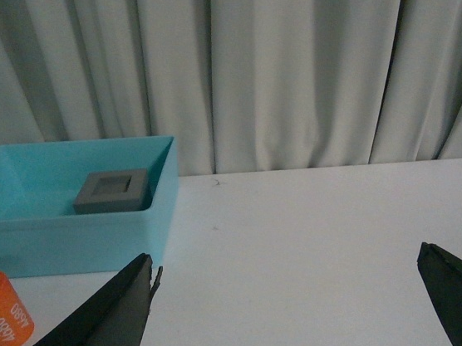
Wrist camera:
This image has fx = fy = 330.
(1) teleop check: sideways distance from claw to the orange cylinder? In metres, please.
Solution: left by 0.256 metres
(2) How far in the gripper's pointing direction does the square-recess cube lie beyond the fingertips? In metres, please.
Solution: 0.328 metres
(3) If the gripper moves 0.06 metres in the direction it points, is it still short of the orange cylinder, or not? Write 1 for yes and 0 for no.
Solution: 1
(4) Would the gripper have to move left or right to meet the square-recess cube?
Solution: left
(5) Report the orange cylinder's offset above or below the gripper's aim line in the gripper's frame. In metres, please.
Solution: down by 0.209 metres
